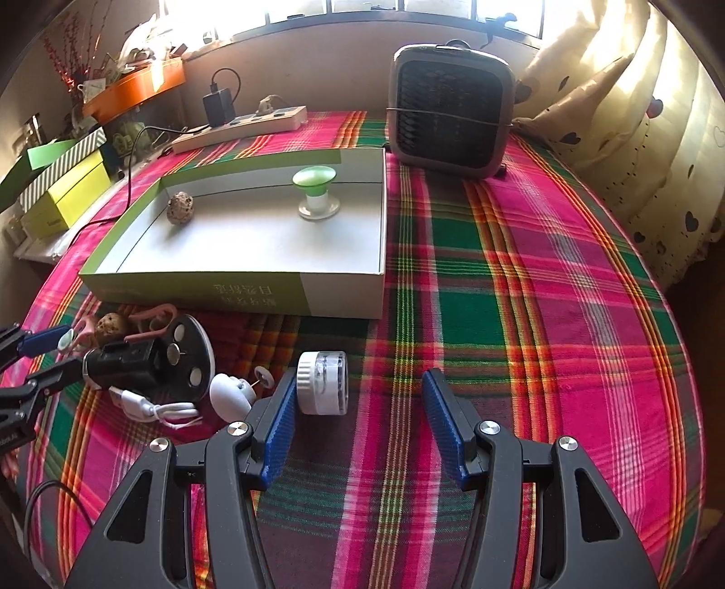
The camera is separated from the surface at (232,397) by 10.2 cm.
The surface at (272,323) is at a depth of 14.8 cm.
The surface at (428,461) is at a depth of 10.4 cm.
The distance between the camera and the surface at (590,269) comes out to 17.0 cm.
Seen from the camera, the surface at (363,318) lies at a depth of 14.8 cm.
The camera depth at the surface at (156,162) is 38.2 cm.
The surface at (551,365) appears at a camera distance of 12.6 cm.
